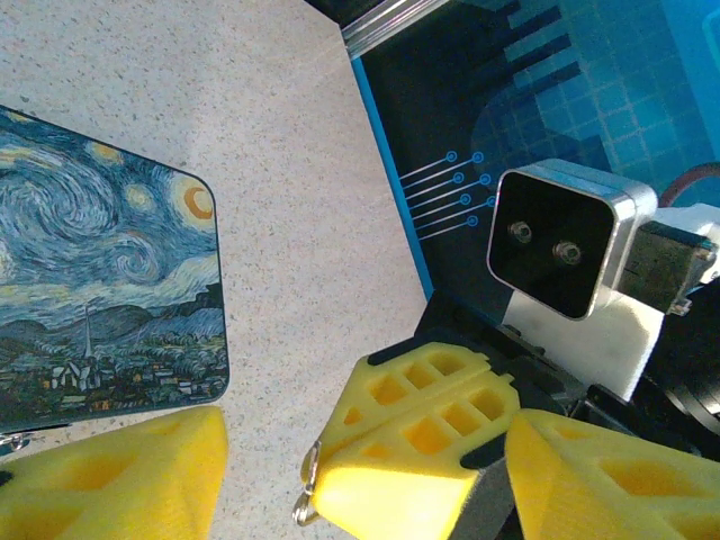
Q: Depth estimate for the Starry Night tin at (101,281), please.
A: 19.2 centimetres
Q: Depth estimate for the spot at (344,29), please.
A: 73.6 centimetres
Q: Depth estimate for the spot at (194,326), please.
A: 22.5 centimetres
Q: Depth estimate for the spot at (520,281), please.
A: 15.4 centimetres
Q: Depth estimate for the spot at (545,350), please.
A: 16.7 centimetres
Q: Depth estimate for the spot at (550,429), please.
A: 7.8 centimetres
